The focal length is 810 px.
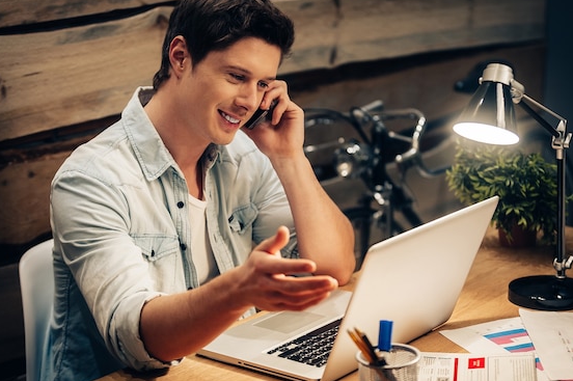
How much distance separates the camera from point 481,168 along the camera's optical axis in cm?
218

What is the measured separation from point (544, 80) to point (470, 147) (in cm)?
216

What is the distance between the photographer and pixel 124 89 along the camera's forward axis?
236 centimetres

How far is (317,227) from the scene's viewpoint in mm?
1977

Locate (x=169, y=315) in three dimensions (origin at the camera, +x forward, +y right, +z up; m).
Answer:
(1.40, -0.20, -0.21)

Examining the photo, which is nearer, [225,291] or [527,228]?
[225,291]

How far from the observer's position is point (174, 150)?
1.92 m

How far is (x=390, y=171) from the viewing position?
3.44 m

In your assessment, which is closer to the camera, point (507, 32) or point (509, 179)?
point (509, 179)

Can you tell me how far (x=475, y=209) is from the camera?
1.55 meters

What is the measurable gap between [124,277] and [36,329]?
1.28 ft

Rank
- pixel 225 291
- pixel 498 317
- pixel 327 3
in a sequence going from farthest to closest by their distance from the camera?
pixel 327 3
pixel 498 317
pixel 225 291

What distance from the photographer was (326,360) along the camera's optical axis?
1.49 m

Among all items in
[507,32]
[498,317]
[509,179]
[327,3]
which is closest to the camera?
[498,317]

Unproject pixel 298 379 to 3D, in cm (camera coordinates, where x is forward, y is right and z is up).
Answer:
(143, 2, -33)

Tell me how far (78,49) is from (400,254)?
126 cm

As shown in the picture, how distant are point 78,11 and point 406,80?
1.61 meters

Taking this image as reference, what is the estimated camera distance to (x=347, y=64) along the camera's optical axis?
3.15m

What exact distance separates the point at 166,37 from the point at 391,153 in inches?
48.6

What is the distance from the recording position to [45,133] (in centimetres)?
223

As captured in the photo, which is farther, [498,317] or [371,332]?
[498,317]

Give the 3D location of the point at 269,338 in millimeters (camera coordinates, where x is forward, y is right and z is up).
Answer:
(1606, -34, -294)

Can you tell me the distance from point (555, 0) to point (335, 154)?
6.27 ft
